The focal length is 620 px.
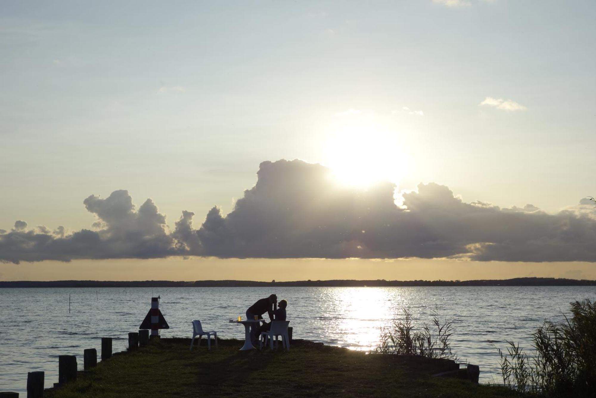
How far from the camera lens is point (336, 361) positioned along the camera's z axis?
17.3 meters

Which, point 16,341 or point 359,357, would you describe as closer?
point 359,357

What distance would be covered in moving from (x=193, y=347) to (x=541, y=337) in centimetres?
1136

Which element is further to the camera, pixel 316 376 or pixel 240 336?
pixel 240 336

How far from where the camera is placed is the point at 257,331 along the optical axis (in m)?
20.6

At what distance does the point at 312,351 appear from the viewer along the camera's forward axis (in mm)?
19594

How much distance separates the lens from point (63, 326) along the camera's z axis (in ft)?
188

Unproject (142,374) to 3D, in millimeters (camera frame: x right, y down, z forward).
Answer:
(-3838, 4312, 15305)

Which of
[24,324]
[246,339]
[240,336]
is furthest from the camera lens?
[24,324]

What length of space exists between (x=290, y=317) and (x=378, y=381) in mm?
58359

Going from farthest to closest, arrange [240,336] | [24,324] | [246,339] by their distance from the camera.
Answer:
[24,324], [240,336], [246,339]

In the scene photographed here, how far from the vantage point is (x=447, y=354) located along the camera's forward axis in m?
26.8

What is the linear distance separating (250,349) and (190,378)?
214 inches

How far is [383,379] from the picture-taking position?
14430mm

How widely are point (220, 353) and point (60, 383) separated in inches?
263

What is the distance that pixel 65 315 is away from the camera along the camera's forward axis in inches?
3059

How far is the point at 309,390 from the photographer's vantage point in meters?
13.0

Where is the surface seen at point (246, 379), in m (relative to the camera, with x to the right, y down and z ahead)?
(-1.19, 4.17, 14.38)

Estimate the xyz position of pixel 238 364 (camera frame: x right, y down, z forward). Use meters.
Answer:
(-1.61, 4.48, 16.86)

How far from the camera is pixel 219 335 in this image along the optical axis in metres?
40.2

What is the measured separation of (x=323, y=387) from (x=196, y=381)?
2.96 metres

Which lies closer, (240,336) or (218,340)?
(218,340)

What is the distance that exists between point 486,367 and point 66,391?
20.6m
